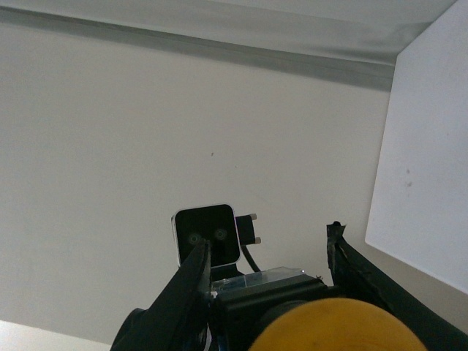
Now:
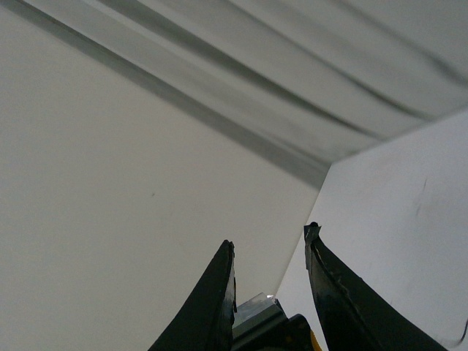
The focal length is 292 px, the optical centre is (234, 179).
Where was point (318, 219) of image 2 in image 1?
[397, 123]
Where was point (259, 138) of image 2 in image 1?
[302, 57]
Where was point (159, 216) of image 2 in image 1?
[224, 173]
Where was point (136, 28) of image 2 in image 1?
out of view
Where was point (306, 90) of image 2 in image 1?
out of view
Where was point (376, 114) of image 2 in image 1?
out of view
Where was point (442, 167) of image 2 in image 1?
out of view
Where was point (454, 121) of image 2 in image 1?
out of view
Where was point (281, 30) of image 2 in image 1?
out of view
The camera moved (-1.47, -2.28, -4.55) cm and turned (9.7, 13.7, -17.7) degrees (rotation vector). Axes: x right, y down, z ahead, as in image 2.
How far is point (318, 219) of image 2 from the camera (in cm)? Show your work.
Same point in image 1: (397, 123)
Lens distortion: small
With the camera's turn undone = (397, 123) rotated by (-9.7, -13.7, 17.7) degrees = (316, 212)
Parallax in y = 212 - 219 = -7 px, too small to triangulate
Depth ≈ 76.9 cm
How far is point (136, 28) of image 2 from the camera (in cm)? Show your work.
Same point in image 1: out of view, so can't triangulate
Depth ≈ 59.8 cm
